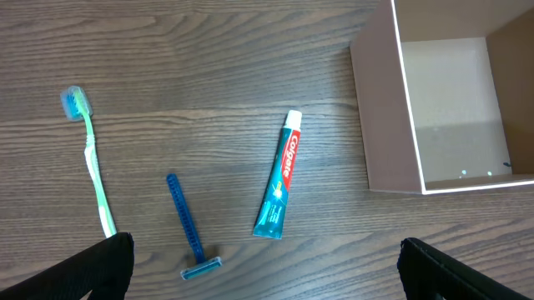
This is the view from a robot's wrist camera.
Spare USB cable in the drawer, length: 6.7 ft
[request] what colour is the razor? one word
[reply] Blue
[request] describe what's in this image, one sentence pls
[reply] A toothbrush, a razor and a tube of toothpaste are laid out on a wood-grain surface next to an open box, with two dark gripper fingers at the bottom corners.
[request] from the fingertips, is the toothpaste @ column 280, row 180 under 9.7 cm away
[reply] no
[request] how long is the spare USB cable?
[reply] The spare USB cable is 6.7 ft long.
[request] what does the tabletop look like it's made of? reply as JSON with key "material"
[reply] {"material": "wood"}
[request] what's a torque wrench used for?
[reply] tightening bolts to a set torque
